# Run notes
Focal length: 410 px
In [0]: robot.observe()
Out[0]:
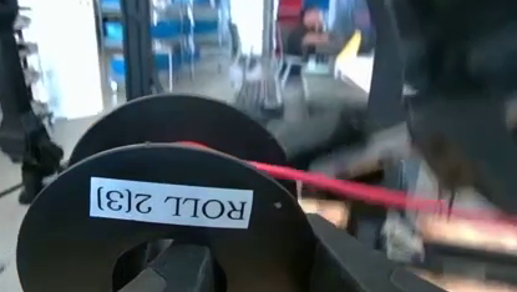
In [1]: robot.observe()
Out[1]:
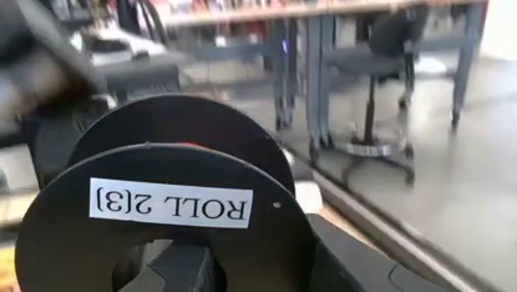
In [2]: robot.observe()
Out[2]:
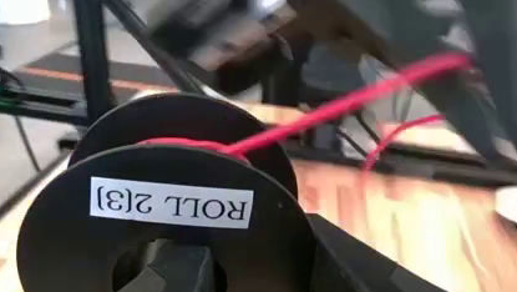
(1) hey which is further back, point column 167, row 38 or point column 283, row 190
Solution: point column 167, row 38
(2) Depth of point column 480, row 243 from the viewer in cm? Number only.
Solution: 49.2
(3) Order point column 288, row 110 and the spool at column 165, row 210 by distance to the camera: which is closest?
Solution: spool at column 165, row 210
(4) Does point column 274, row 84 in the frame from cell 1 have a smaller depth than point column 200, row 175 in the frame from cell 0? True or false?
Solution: false
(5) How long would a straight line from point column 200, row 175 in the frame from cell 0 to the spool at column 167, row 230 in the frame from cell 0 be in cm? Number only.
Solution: 1.4
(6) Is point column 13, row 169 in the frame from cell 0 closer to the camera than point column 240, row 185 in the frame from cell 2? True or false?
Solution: false
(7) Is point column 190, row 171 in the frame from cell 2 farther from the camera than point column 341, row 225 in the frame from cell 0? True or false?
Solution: false
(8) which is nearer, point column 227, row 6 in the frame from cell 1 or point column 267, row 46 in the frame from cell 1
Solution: point column 227, row 6 in the frame from cell 1
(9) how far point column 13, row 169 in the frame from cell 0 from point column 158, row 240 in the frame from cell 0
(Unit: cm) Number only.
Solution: 344.2
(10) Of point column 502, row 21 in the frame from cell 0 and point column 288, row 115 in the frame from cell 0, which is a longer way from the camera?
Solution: point column 288, row 115 in the frame from cell 0
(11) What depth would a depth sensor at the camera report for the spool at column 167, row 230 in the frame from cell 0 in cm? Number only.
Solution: 8.4
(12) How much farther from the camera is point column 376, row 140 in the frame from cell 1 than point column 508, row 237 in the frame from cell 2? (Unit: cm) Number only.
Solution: 231.0
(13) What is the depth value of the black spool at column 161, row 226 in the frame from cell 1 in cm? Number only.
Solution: 8.5
